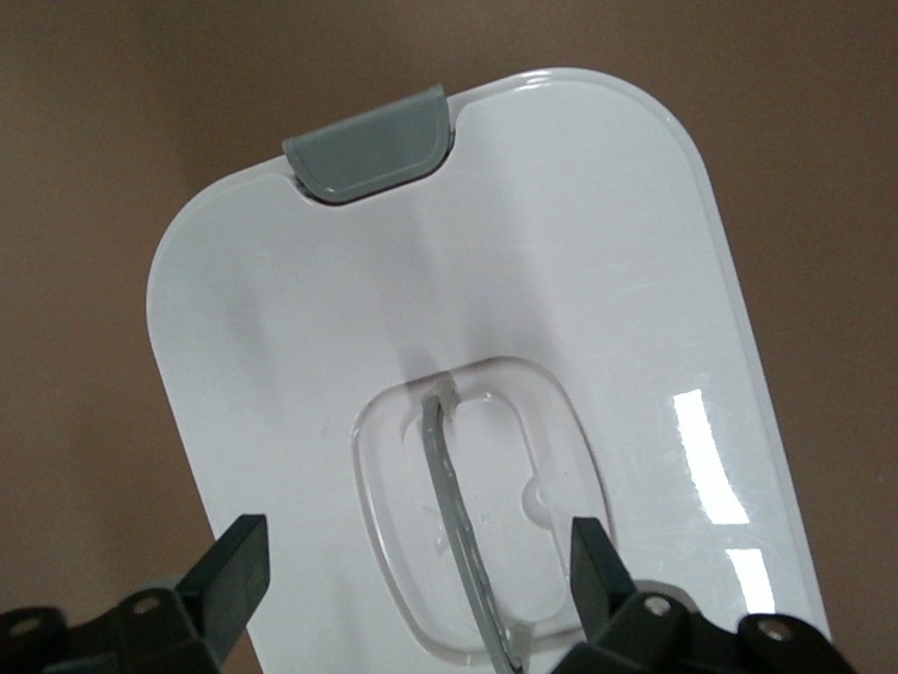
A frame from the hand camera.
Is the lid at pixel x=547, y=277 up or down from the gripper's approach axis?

up

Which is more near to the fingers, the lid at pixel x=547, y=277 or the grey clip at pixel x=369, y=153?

lid

